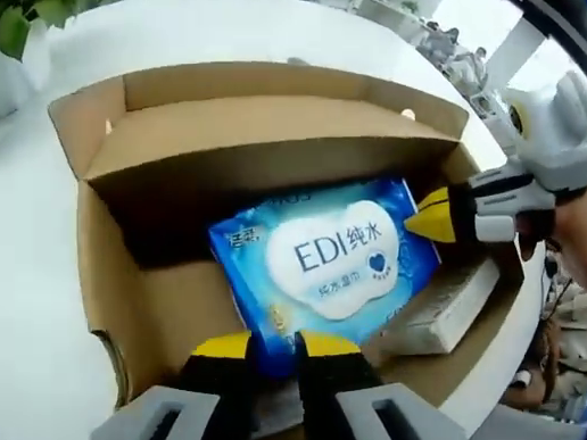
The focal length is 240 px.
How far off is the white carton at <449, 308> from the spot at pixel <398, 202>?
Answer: I get 9.9 centimetres.
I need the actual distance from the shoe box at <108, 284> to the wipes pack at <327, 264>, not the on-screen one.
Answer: It comes to 12.5 centimetres.
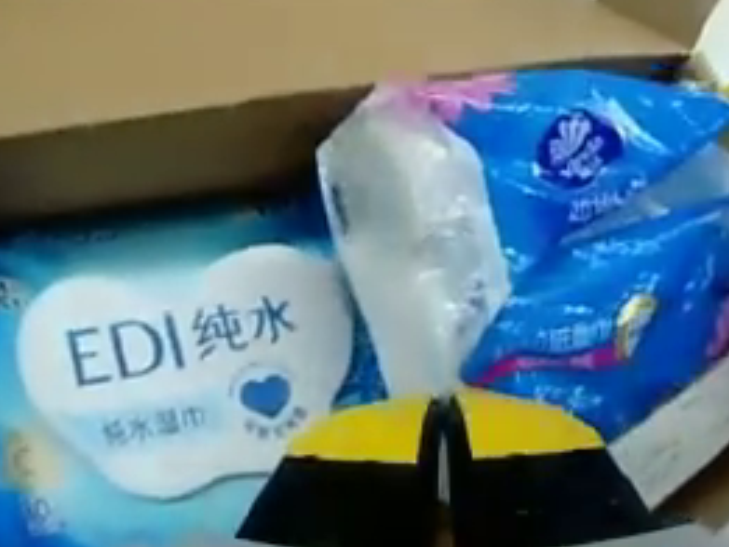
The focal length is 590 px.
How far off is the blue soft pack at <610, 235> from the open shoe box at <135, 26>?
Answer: I get 16.4 centimetres.
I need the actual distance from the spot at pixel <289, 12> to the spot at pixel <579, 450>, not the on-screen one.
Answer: It comes to 17.3 centimetres.
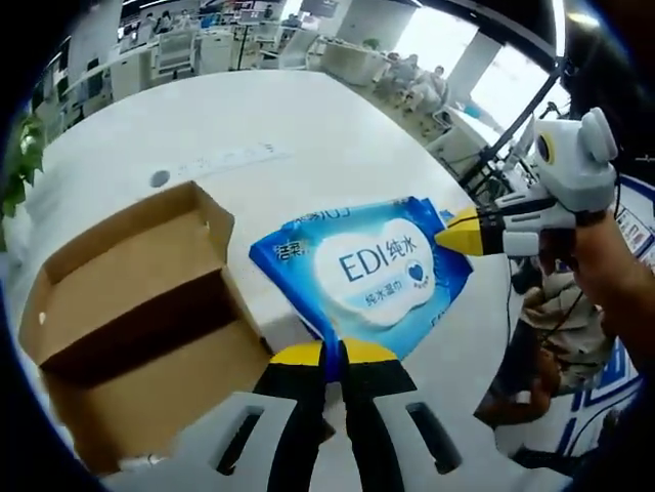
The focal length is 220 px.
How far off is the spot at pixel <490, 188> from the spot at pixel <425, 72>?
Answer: I get 268.8 centimetres.
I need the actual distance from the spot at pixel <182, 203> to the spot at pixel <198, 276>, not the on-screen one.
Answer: It comes to 15.2 centimetres.
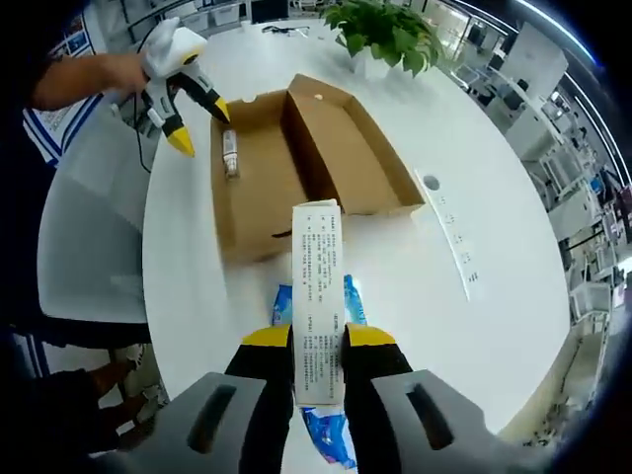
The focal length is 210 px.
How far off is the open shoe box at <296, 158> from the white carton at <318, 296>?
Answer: I get 32.6 centimetres.
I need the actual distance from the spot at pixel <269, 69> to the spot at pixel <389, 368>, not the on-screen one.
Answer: It comes to 78.9 centimetres.
